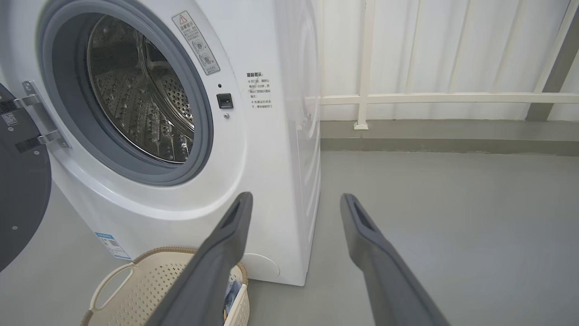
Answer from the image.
> What is the true 3D distance from the surface at (x=516, y=252) to the surface at (x=404, y=142) (cm)?
56.8 cm
> What is the true 3D distance from the surface at (x=472, y=24) to the surface at (x=503, y=193) (cm)?
66.6 cm
> What is the true 3D distance from the surface at (x=88, y=23) to the surface at (x=476, y=213) (cm)?
106.9 cm
> Report the depth value at the surface at (x=88, y=23). In cm, please.
36.5 cm
> does the camera sit more than 40 cm from the surface at (x=516, y=252)
Return a boolean.
true
> So how far away from us is the surface at (x=404, y=142) in this picture (cm)?
100.9 cm
